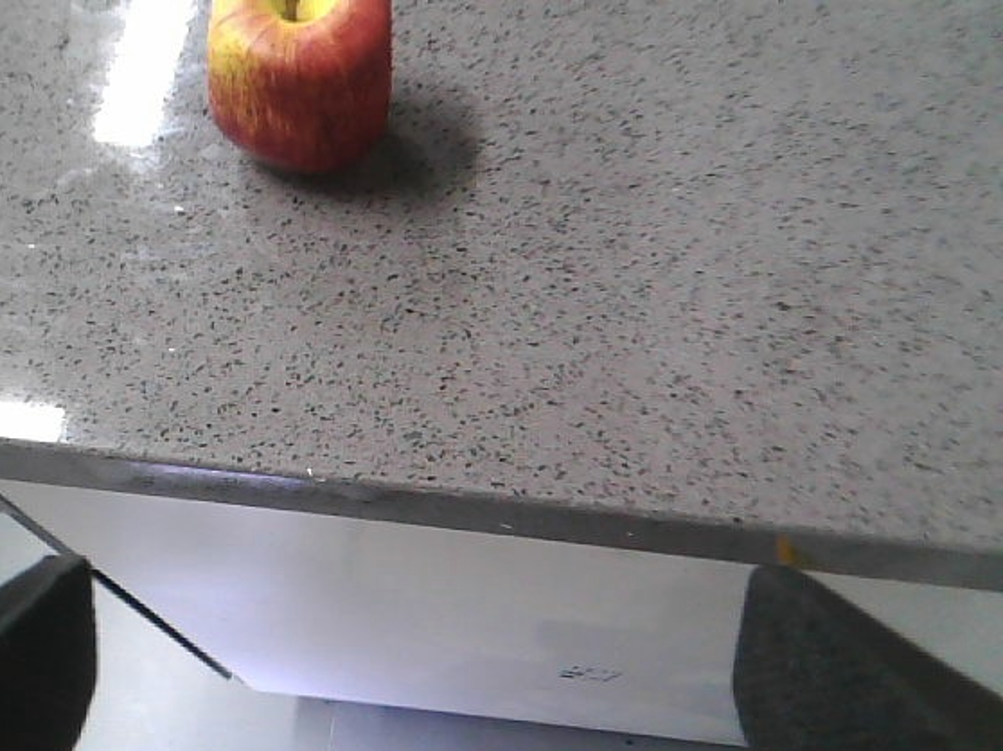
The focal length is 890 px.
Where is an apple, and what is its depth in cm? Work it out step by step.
Pixel: (302, 83)
Opposite edges: (207, 87), (390, 87)
Size in pixels = 390 - 207 = 183 px
Actual size: about 6.4 cm
Depth = focal length * actual size / size in pixels = 890 * 6.4 / 183 = 31.1 cm
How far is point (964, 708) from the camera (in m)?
0.077
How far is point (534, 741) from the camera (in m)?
0.935
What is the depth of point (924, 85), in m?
0.373
